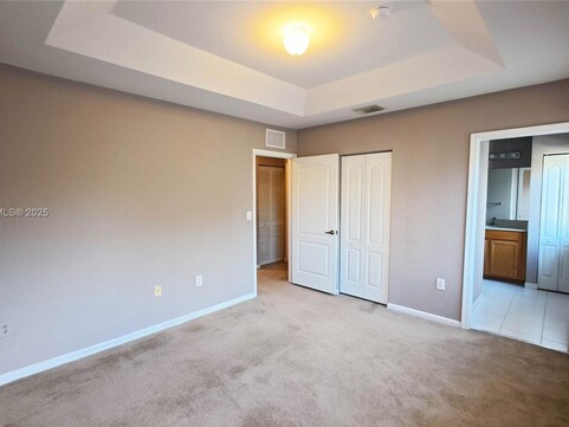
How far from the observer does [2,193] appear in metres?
2.27

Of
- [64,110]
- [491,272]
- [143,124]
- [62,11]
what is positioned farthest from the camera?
[491,272]

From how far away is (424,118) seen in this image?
11.5 ft

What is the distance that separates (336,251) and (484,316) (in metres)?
1.84

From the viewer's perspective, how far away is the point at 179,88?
9.19 ft

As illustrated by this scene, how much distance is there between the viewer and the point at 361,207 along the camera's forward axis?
4.14 metres

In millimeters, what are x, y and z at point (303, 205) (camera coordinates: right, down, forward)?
(276, -122, 4678)

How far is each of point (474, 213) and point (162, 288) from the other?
3.38m

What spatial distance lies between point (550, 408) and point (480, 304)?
2.01 m

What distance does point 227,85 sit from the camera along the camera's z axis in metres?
3.00

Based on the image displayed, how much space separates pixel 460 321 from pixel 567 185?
2679 millimetres

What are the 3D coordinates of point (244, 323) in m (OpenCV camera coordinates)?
(-0.45, 1.22, 3.43)

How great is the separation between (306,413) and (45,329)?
2.20 m

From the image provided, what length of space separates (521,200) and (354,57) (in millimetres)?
4135

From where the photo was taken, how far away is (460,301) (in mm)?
3357

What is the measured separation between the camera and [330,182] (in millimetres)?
4353

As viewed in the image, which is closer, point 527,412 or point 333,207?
point 527,412

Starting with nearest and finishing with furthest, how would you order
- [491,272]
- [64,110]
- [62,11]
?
1. [62,11]
2. [64,110]
3. [491,272]

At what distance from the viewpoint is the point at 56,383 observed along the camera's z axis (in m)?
2.32

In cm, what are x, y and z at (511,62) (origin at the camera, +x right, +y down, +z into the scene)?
(167, -111, 235)

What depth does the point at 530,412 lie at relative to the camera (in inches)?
82.1

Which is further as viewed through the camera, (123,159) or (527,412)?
(123,159)

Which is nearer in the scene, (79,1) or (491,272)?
(79,1)
